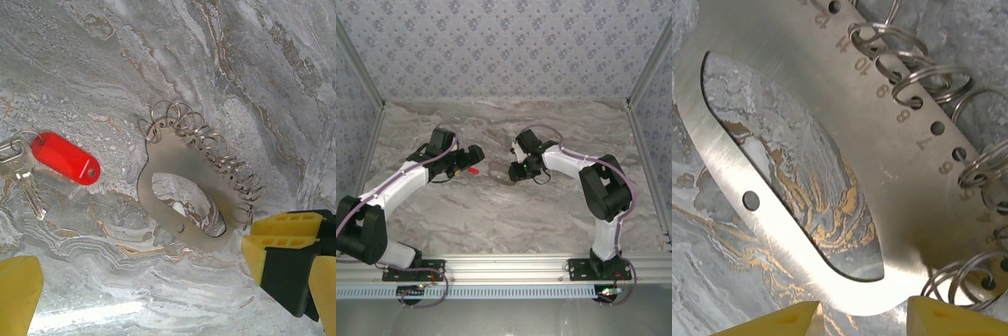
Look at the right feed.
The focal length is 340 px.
Depth aside, aligning with the flat steel plate at (790, 123) needs a move of 2.6cm left and 4.0cm up.
Along where the gripper points, the separation between its tips and the flat steel plate at (790, 123) is 5.0cm.
